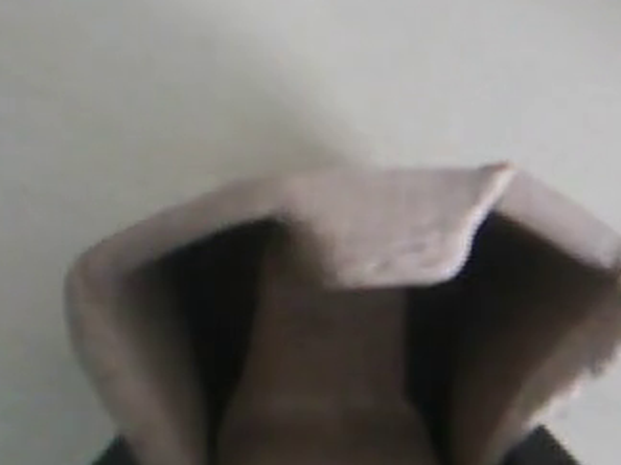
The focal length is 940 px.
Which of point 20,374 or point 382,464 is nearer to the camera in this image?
point 382,464

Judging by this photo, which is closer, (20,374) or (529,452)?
(529,452)

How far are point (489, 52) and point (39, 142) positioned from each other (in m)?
0.066

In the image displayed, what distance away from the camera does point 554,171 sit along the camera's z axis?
0.141 meters

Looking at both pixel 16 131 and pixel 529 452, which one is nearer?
pixel 529 452

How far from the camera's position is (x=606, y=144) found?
0.142m

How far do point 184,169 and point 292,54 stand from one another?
2.2cm

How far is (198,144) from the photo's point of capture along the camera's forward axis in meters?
0.135

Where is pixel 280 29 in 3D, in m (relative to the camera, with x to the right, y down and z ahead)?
(-0.004, -0.029, 0.133)

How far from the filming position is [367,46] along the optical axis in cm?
13.5

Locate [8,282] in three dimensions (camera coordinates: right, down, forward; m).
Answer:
(-0.042, 0.007, 0.135)

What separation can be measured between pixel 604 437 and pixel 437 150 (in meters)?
0.054

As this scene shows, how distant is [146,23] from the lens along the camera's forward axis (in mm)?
131

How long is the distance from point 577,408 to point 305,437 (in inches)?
2.58

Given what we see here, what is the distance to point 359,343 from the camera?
0.340 ft

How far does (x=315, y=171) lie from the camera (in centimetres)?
13.7

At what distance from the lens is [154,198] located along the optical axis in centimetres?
13.5

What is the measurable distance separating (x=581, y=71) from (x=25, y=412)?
0.313 feet

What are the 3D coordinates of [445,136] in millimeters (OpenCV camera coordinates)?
(20, -14, 139)

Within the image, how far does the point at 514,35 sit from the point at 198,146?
0.161 ft

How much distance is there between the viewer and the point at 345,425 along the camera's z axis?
0.333 ft
